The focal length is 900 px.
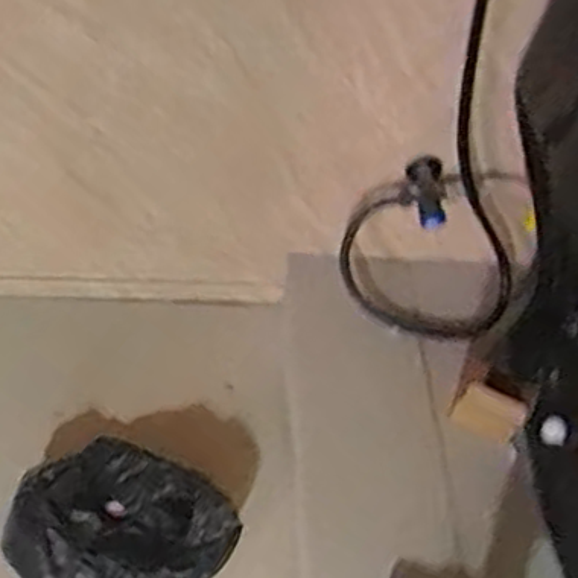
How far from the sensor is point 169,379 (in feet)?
4.298

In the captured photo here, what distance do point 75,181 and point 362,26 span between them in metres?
0.422

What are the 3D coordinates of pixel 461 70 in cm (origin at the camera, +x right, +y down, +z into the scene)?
(19.8, -25.3, 105.1)

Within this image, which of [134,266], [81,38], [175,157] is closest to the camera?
[81,38]

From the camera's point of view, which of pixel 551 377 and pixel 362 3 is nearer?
pixel 362 3

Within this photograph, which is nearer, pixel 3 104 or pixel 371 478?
pixel 3 104

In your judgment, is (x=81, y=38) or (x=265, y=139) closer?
(x=81, y=38)

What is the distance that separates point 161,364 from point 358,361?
0.283 metres

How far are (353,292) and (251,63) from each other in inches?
15.36

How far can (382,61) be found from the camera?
1067mm

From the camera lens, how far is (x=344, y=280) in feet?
4.241

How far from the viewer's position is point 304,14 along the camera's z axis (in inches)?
39.01

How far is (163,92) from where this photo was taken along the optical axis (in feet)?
3.432

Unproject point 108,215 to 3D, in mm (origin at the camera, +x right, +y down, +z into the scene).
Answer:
(-244, -100, 1204)

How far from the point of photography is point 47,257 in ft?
4.159

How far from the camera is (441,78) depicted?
1070 millimetres

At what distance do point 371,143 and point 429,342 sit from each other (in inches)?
10.90

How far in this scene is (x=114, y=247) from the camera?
1247 mm

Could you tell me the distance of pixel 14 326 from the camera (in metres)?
1.319

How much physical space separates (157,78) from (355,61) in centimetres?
23.6

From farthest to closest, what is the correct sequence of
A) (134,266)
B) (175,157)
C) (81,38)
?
(134,266)
(175,157)
(81,38)

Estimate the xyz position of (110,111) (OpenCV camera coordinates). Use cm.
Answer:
(-21.7, -21.5, 107.1)

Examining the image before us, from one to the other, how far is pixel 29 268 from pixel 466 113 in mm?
640
